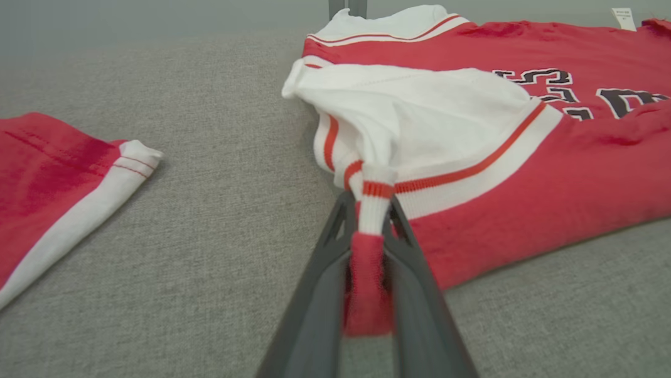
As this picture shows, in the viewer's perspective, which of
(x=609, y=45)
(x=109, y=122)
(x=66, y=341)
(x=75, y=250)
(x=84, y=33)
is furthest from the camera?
(x=84, y=33)

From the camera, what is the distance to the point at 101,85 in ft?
0.81

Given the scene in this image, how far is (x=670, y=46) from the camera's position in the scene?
0.29 meters

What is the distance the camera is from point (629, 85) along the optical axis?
225 mm

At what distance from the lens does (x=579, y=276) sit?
0.428 ft

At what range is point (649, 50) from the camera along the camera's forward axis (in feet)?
0.90

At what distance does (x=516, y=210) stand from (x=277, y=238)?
0.11 metres

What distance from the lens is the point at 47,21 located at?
53.6 centimetres

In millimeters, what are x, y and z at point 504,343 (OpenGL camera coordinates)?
(67, -61, -116)

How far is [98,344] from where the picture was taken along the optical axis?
121 mm

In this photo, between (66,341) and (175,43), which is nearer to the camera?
(66,341)

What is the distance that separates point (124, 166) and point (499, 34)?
0.33 m

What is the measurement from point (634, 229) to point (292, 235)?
0.17 m

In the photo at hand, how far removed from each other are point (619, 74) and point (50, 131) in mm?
403

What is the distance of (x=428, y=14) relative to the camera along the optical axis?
306mm

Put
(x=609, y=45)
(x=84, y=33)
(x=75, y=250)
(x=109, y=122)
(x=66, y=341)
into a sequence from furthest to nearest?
(x=84, y=33) > (x=609, y=45) > (x=109, y=122) > (x=75, y=250) > (x=66, y=341)

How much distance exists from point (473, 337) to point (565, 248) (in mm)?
68

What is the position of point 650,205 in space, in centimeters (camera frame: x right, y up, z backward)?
(16.5, -0.9, -14.5)

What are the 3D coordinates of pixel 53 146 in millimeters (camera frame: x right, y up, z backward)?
(-143, 21, -161)

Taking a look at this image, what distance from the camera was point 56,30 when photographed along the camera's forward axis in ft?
1.80

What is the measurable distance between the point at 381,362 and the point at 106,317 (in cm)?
11.1

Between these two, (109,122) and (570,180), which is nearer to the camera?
(570,180)

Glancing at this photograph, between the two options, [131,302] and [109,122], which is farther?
[109,122]
